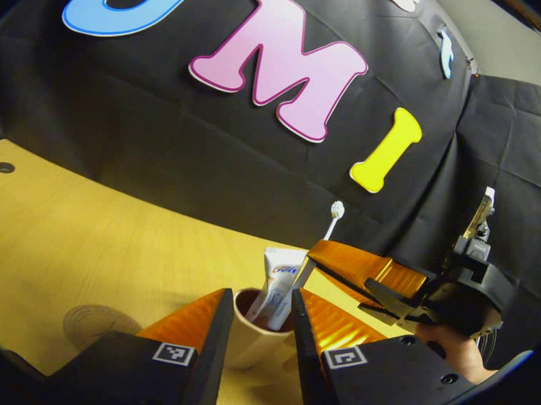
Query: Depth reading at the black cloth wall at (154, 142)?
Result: approx. 41.2 centimetres
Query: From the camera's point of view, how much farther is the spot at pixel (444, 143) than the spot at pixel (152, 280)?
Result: approx. 41.5 centimetres
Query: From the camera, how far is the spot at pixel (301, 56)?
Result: approx. 40.0 centimetres
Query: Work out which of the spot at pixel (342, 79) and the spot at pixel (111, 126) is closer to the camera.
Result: the spot at pixel (111, 126)
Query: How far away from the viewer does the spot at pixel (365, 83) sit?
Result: approx. 48.4 centimetres
